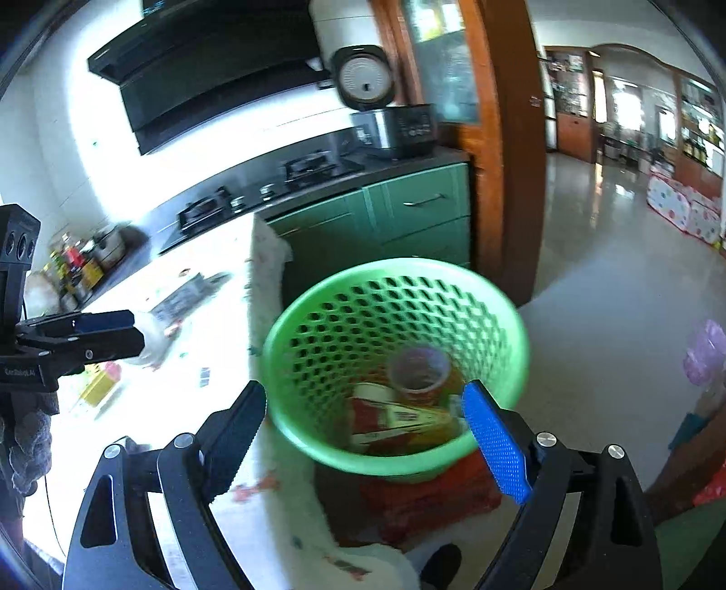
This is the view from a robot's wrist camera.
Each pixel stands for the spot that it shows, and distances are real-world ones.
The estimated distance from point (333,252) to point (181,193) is 32.6 inches.
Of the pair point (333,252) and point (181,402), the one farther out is point (333,252).
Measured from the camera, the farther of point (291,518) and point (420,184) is point (420,184).
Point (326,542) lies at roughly 7.6 inches from the camera.
